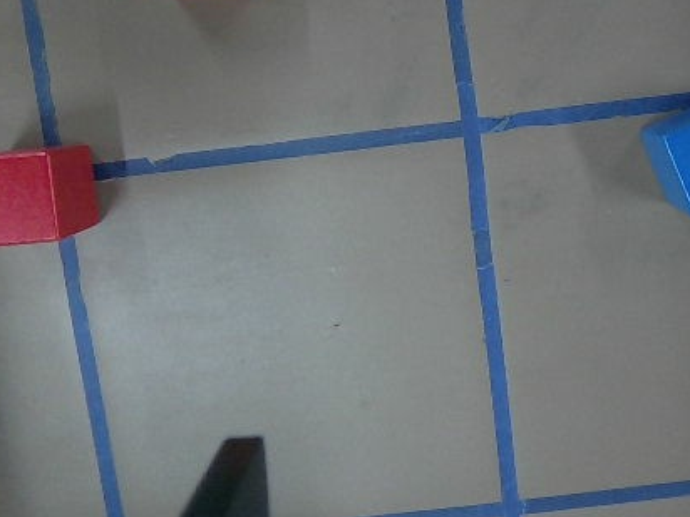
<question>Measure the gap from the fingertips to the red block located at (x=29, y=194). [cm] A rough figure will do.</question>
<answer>Looks like 34 cm.</answer>
